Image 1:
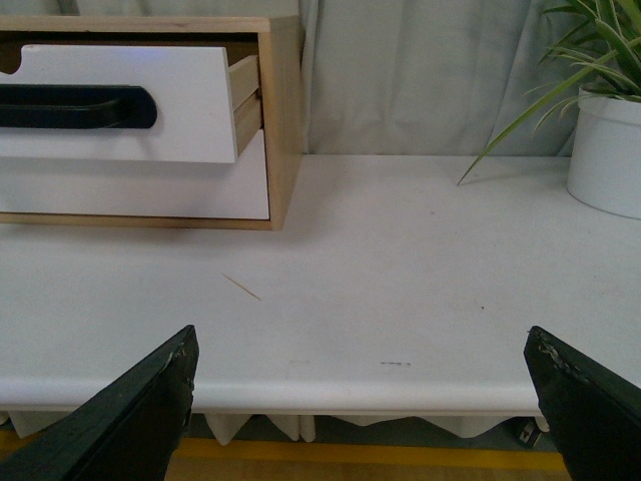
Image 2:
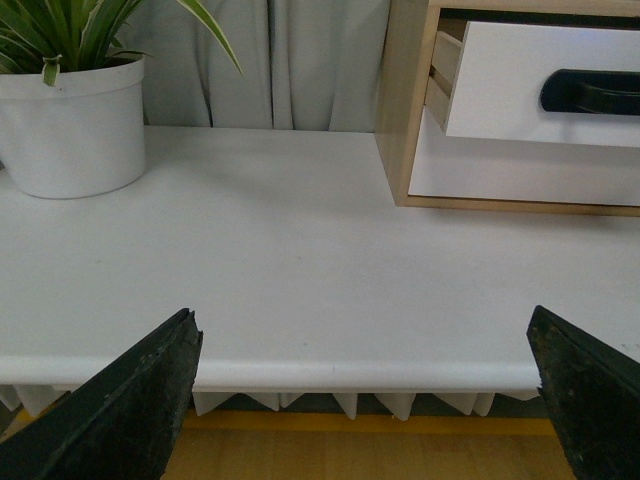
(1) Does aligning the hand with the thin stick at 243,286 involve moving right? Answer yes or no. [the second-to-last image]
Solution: no
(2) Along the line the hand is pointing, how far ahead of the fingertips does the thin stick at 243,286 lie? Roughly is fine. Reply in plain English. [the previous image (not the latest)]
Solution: Roughly 0.21m ahead of the tips.
